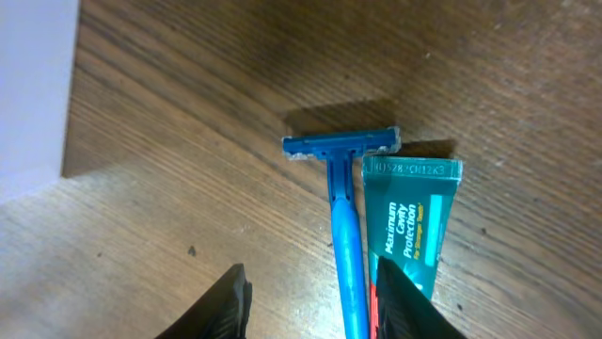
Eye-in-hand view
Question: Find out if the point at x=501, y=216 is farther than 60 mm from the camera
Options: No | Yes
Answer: Yes

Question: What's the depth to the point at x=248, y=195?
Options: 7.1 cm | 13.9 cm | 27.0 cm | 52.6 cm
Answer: 13.9 cm

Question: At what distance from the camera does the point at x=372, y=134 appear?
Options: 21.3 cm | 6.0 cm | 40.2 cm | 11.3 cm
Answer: 11.3 cm

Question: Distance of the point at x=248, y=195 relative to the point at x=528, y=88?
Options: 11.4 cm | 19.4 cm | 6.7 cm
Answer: 11.4 cm

